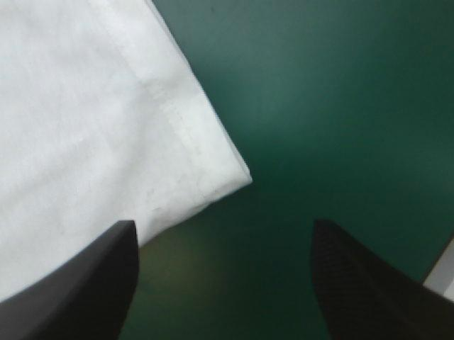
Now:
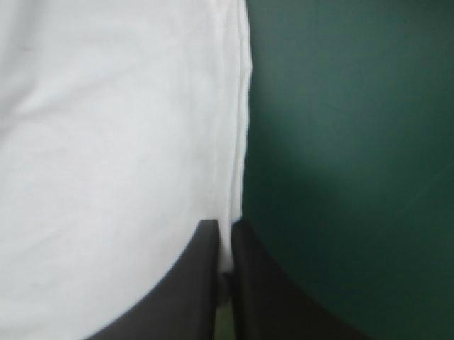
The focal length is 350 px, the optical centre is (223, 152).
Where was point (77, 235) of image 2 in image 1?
out of view
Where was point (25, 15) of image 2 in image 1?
out of view
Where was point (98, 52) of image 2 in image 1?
out of view
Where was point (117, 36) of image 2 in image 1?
out of view
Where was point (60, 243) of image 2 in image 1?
out of view
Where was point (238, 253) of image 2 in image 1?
on the gripper
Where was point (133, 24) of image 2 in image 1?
out of view
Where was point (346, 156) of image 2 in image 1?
[234, 57]
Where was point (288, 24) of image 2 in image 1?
out of view
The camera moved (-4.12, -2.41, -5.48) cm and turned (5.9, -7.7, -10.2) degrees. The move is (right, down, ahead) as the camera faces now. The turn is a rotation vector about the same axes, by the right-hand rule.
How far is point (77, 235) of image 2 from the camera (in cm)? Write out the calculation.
In image 1: out of view, so can't triangulate
Estimated depth ~ 21.8 cm
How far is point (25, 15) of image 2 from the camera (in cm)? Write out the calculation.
In image 1: out of view, so can't triangulate
Estimated depth ~ 20.9 cm
